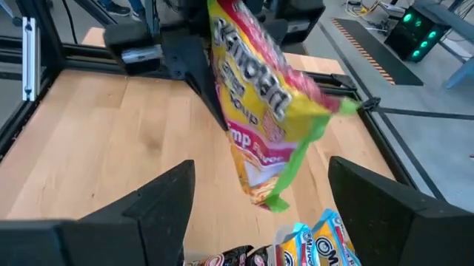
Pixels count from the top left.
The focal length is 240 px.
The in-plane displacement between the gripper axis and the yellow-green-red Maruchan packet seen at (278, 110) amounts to 12 mm to the right and 22 mm up.
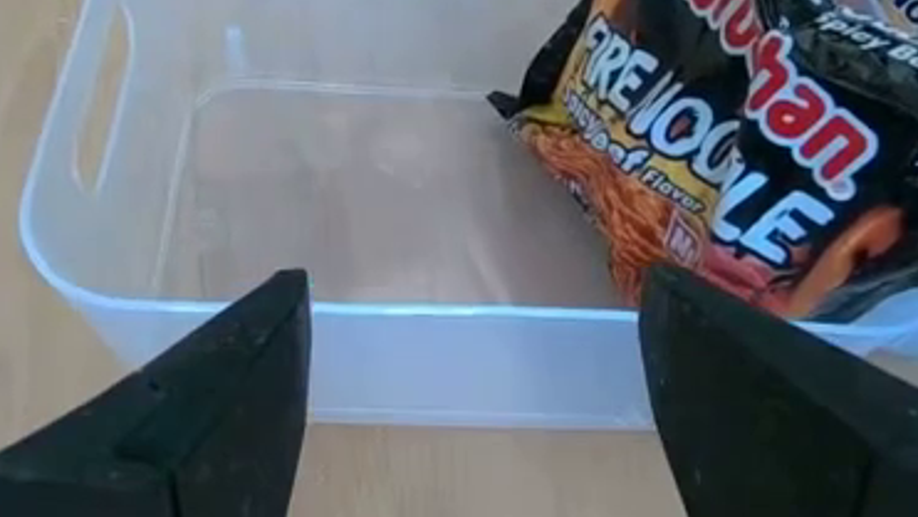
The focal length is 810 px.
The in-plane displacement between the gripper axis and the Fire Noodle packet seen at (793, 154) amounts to 72 mm to the right and 1 mm up.
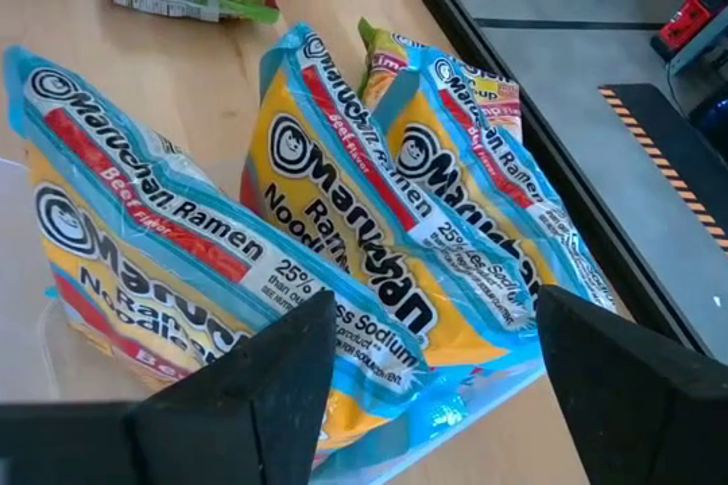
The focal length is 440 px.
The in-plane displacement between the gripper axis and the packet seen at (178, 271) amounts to 61 mm to the left and 11 mm up.
